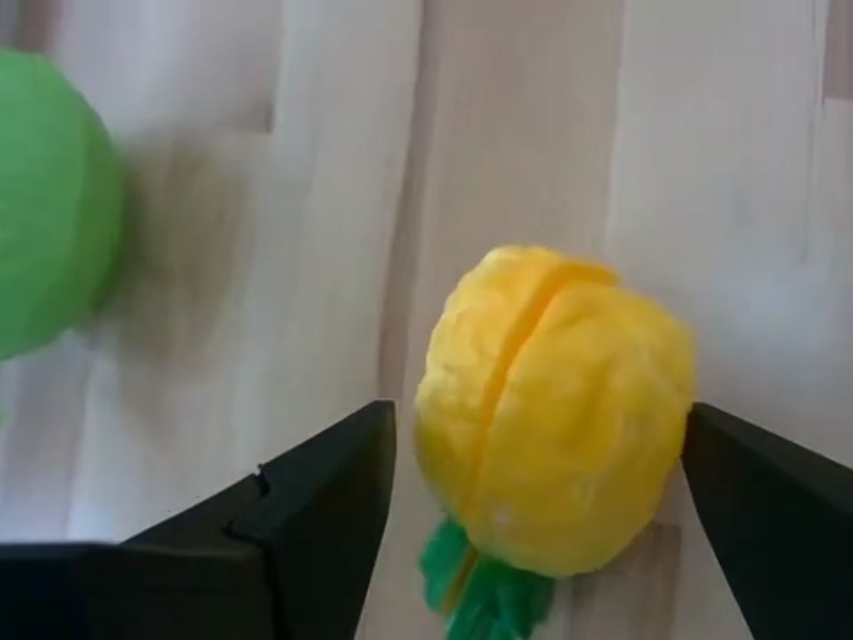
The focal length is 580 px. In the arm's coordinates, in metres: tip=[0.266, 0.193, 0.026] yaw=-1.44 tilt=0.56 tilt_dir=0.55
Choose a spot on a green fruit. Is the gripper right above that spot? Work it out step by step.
Green fruit: at (9, 205)
Going straight down, the gripper lands at: (541, 425)
Gap right in the picture ≈ -0.105 m
Gap up in the picture ≈ 0.044 m
Picture right, in the arm's axes = (cos(yaw), sin(yaw)) = (cos(-1.44), sin(-1.44)) = (0.130, -0.991)
Picture up, in the arm's axes = (-sin(yaw), cos(yaw)) = (0.991, 0.130)
Move = gap right × picture right + gap up × picture up = -0.105 × (0.130, -0.991) + 0.044 × (0.991, 0.130) = (0.030, 0.110) m
Target = tip + move = (0.266, 0.193) + (0.030, 0.110) = (0.296, 0.303) m
Distance to move = √(0.030² + 0.110²) = 0.114 m
Lined up (within 0.02 m)? 0.114 ≥ 0.02, so no
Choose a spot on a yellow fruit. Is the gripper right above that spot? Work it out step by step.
Yellow fruit: at (450, 381)
Going straight down, the gripper lands at: (541, 425)
Gap right in the picture ≈ -0.013 m
Gap up in the picture ≈ 0.008 m
Picture right, in the arm's axes = (cos(yaw), sin(yaw)) = (cos(-1.44), sin(-1.44)) = (0.130, -0.991)
Picture up, in the arm's axes = (-sin(yaw), cos(yaw)) = (0.991, 0.130)
Move = gap right × picture right + gap up × picture up = -0.013 × (0.130, -0.991) + 0.008 × (0.991, 0.130) = (0.006, 0.014) m
Target = tip + move = (0.266, 0.193) + (0.006, 0.014) = (0.272, 0.207) m
Distance to move = √(0.006² + 0.014²) = 0.015 m
Lined up (within 0.02 m)? 0.015 < 0.02, so yes
